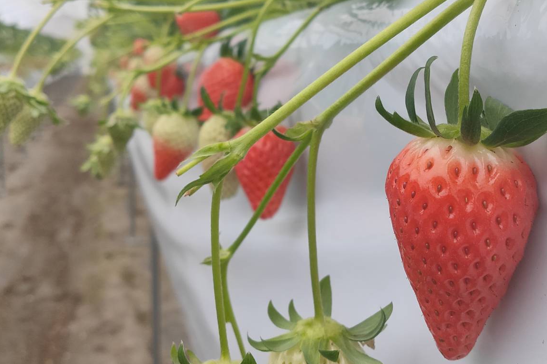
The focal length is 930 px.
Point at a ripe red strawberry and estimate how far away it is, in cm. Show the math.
Pixel: (462, 206)
Opposite edges: (452, 358), (457, 72)
Size in the image = sqrt((457 - 452)^2 + (358 - 72)^2) = 286 px
Real size: about 6.9 cm
Depth = focal length * real size / size in the image = 930 * 6.9 / 286 = 22.4 cm
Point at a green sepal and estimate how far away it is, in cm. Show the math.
Pixel: (429, 96)
Opposite edges: (427, 60), (437, 135)
Size in the image = sqrt((437 - 427)^2 + (135 - 60)^2) = 76 px
Real size: about 1.8 cm
Depth = focal length * real size / size in the image = 930 * 1.8 / 76 = 22.0 cm
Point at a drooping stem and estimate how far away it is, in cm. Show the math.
Pixel: (313, 223)
Opposite edges: (313, 133), (315, 318)
Size in the image = sqrt((315 - 313)^2 + (318 - 133)^2) = 185 px
Real size: about 5.1 cm
Depth = focal length * real size / size in the image = 930 * 5.1 / 185 = 25.6 cm
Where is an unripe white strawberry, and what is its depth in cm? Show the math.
Pixel: (211, 138)
Opposite edges: (210, 116), (229, 197)
Size in the image = sqrt((229 - 210)^2 + (197 - 116)^2) = 83 px
Real size: about 3.6 cm
Depth = focal length * real size / size in the image = 930 * 3.6 / 83 = 40.3 cm
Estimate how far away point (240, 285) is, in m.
0.434
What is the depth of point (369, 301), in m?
0.320
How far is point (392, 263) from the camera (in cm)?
31.3
